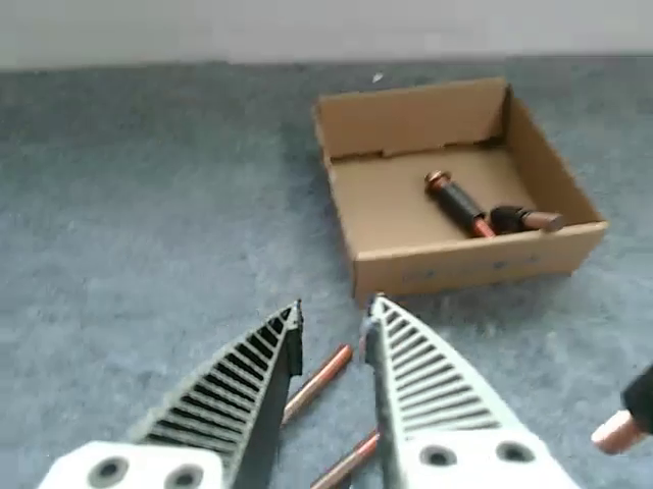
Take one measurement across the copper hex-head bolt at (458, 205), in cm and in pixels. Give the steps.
True size ≈ 2.0 cm
Edge pixels: (448, 215), (469, 197)
Apparent size = √((469 − 448)² + (215 − 197)²) = 28 px
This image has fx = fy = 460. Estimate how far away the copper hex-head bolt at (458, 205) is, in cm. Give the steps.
Distance = focal length × true size ÷ apparent size = 460 × 2.0 ÷ 28 = 32.9 cm
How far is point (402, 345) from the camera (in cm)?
10.8
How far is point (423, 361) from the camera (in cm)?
10.1
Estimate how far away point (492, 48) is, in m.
0.470
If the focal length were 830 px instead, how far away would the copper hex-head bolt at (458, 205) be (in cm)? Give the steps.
Distance = focal length × true size ÷ apparent size = 830 × 2.0 ÷ 28 = 59.3 cm
